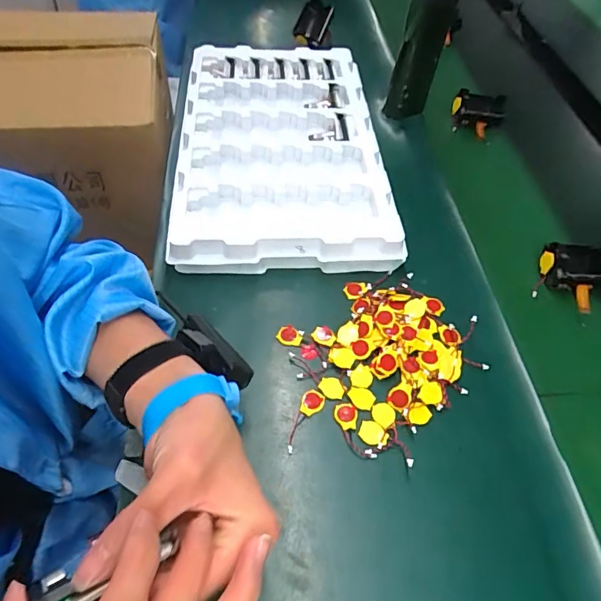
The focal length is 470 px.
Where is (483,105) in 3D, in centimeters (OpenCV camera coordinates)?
(27.7, -29.6, 71.1)

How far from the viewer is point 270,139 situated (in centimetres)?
64.1

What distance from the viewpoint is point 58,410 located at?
37.4 centimetres

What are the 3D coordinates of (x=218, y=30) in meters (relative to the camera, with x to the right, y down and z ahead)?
(-0.183, -0.600, 1.044)

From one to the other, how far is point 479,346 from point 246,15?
0.930 metres

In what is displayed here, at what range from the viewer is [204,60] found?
728 mm

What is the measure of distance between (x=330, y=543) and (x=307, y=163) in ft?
1.434

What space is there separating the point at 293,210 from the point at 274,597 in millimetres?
389

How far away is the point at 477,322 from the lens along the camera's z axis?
1.488 feet

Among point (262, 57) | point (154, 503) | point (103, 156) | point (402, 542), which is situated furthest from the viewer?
point (262, 57)

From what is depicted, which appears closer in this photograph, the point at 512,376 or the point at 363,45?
the point at 512,376

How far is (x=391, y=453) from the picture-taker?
391 mm

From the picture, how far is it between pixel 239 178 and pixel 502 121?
1.427ft

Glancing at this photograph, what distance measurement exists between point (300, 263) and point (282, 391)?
0.149 metres

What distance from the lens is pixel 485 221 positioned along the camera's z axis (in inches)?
27.22

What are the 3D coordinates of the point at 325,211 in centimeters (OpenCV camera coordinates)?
(3.0, -10.6, 55.7)

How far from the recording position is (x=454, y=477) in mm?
380

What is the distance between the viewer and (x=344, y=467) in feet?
1.265

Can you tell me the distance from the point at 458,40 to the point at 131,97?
66.1 centimetres

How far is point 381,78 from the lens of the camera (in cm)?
94.2

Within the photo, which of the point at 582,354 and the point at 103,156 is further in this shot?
the point at 103,156

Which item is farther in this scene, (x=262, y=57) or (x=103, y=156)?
(x=262, y=57)

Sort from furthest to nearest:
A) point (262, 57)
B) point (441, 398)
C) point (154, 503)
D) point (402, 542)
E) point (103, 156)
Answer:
point (262, 57), point (103, 156), point (441, 398), point (402, 542), point (154, 503)
